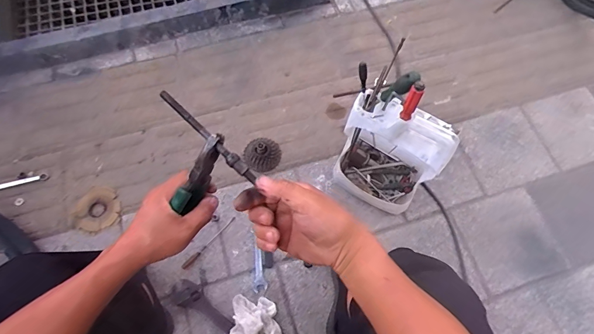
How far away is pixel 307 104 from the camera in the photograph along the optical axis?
119.2 centimetres

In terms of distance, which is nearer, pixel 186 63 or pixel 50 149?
pixel 50 149

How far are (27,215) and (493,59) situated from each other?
1.48 m

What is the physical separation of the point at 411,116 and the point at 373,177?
333 mm

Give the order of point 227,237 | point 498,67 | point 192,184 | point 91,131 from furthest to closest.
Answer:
point 498,67
point 91,131
point 227,237
point 192,184

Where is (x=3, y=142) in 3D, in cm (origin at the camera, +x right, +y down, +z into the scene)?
(-85.3, -7.2, 109.7)

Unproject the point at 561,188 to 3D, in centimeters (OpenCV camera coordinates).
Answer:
(75.6, 6.3, 107.9)

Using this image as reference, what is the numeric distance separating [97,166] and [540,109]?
4.437ft

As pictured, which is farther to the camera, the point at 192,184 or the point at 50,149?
the point at 50,149

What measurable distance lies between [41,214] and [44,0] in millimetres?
828

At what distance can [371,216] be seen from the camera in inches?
41.17

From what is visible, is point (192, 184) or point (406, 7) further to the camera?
point (406, 7)

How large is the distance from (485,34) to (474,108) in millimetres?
290

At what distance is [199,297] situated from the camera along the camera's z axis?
0.96 metres

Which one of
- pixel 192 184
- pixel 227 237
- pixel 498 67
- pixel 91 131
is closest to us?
pixel 192 184

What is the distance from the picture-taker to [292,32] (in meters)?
1.30

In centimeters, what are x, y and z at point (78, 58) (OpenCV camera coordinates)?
(-69.3, -34.5, 119.6)

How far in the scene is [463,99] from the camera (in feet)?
3.97

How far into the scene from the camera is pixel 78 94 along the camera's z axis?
116.0 cm

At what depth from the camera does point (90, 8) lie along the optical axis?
1.36 meters

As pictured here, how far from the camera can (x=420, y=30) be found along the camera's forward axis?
1.30 meters

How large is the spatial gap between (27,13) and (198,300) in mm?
1143

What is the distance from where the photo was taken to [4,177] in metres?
1.05
